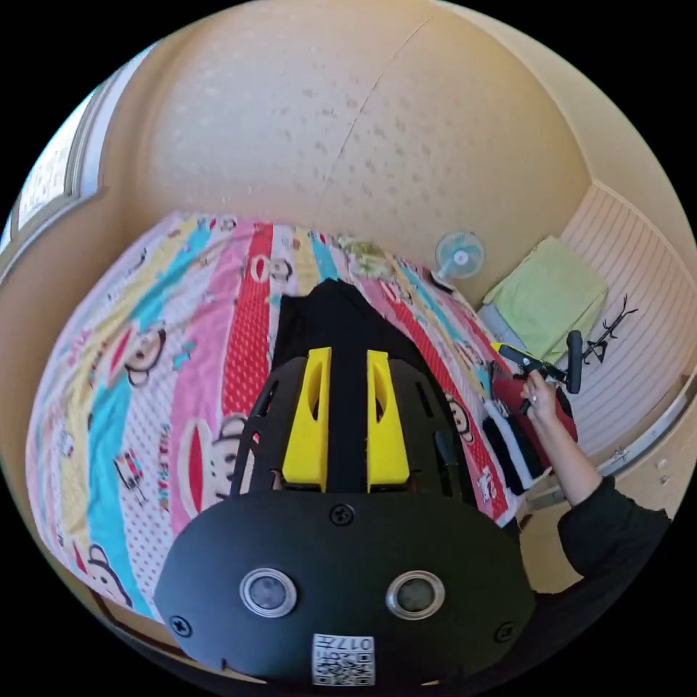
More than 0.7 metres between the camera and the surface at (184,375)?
no
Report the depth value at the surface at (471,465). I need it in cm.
44.2 centimetres
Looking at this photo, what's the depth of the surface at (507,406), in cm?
50.4 centimetres
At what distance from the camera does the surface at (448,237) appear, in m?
1.018 metres
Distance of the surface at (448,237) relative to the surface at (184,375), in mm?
1352 millimetres
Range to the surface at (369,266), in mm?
922 millimetres
